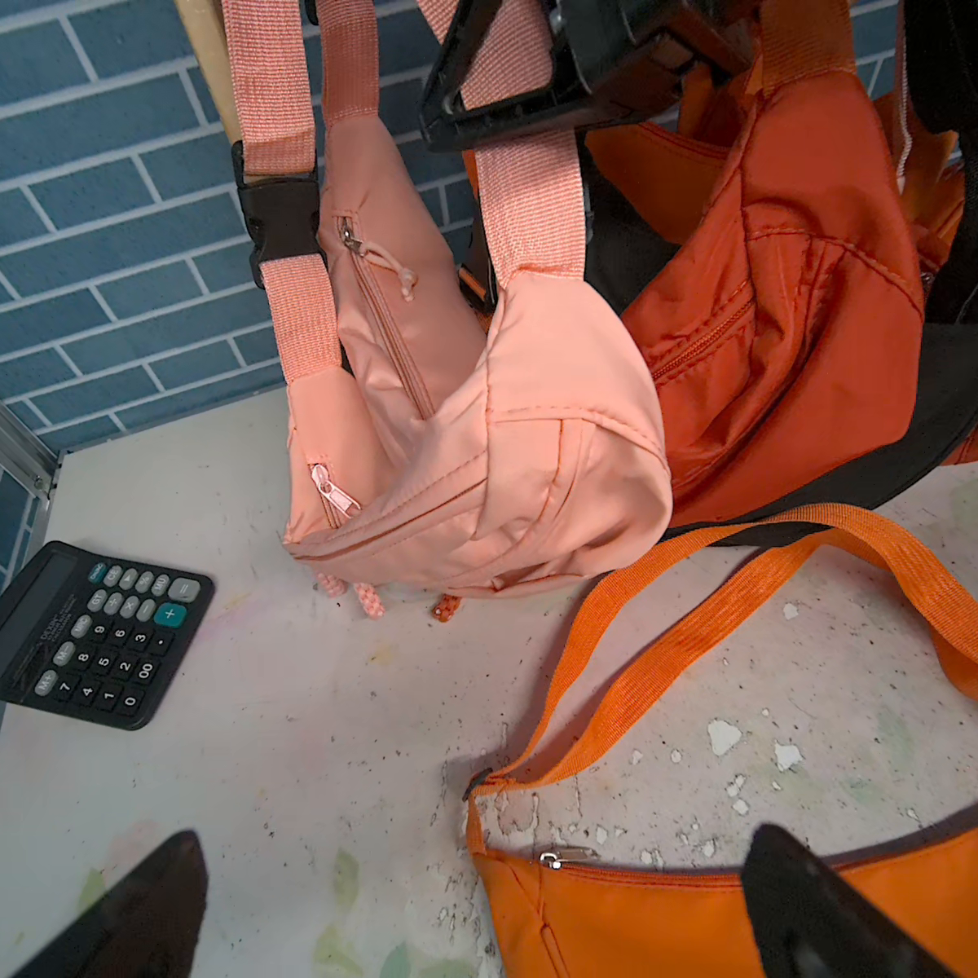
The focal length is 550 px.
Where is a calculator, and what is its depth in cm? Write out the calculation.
Pixel: (81, 640)
Edges: (64, 714), (102, 555)
Apparent size = sqrt((102 - 64)^2 + (714 - 555)^2) = 163 px
Actual size ≈ 12.0 cm
Distance from the camera = focal length * actual size / apparent size = 550 * 12.0 / 163 = 40.5 cm
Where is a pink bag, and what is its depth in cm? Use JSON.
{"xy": [478, 463], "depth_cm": 20.2}
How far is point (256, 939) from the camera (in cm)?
30.2
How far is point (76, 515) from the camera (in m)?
0.52
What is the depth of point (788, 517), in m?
0.32
